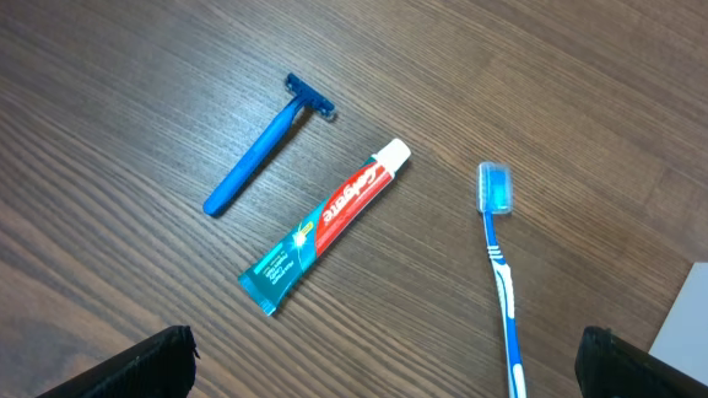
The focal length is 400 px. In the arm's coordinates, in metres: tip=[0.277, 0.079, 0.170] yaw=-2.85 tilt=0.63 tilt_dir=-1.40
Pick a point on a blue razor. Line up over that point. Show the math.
Blue razor: at (307, 98)
Where the gripper would land: (363, 297)
Error right in the picture ≈ -0.042 m
Error up in the picture ≈ 0.137 m
Picture right, in the arm's axes = (cos(yaw), sin(yaw)) = (cos(-2.85), sin(-2.85)) = (-0.958, -0.287)
Picture up, in the arm's axes = (-sin(yaw), cos(yaw)) = (0.287, -0.958)
Move = error right × picture right + error up × picture up = -0.042 × (-0.958, -0.287) + 0.137 × (0.287, -0.958) = (0.080, -0.119) m
Goal = tip + move = (0.277, 0.079) + (0.080, -0.119) = (0.357, -0.040) m
Distance to move = √(0.080² + (-0.119)²) = 0.143 m
Lined up to begin with (within 0.02 m)? 0.143 ≥ 0.02, so no
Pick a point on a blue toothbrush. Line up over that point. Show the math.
Blue toothbrush: at (495, 189)
Where the gripper would land: (363, 297)
Error right in the picture ≈ 0.092 m
Error up in the picture ≈ 0.076 m
Picture right, in the arm's axes = (cos(yaw), sin(yaw)) = (cos(-2.85), sin(-2.85)) = (-0.958, -0.287)
Picture up, in the arm's axes = (-sin(yaw), cos(yaw)) = (0.287, -0.958)
Move = error right × picture right + error up × picture up = 0.092 × (-0.958, -0.287) + 0.076 × (0.287, -0.958) = (-0.066, -0.099) m
Goal = tip + move = (0.277, 0.079) + (-0.066, -0.099) = (0.211, -0.020) m
Distance to move = √((-0.066)² + (-0.099)²) = 0.119 m
Lined up to begin with (within 0.02 m)? 0.119 ≥ 0.02, so no
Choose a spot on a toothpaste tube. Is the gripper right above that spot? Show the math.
Toothpaste tube: at (269, 279)
Where the gripper would land: (363, 297)
Error right in the picture ≈ -0.062 m
Error up in the picture ≈ 0.012 m
Picture right, in the arm's axes = (cos(yaw), sin(yaw)) = (cos(-2.85), sin(-2.85)) = (-0.958, -0.287)
Picture up, in the arm's axes = (-sin(yaw), cos(yaw)) = (0.287, -0.958)
Move = error right × picture right + error up × picture up = -0.062 × (-0.958, -0.287) + 0.012 × (0.287, -0.958) = (0.063, 0.006) m
Goal = tip + move = (0.277, 0.079) + (0.063, 0.006) = (0.340, 0.085) m
Distance to move = √(0.063² + 0.006²) = 0.063 m
Lined up (within 0.02 m)? 0.063 ≥ 0.02, so no
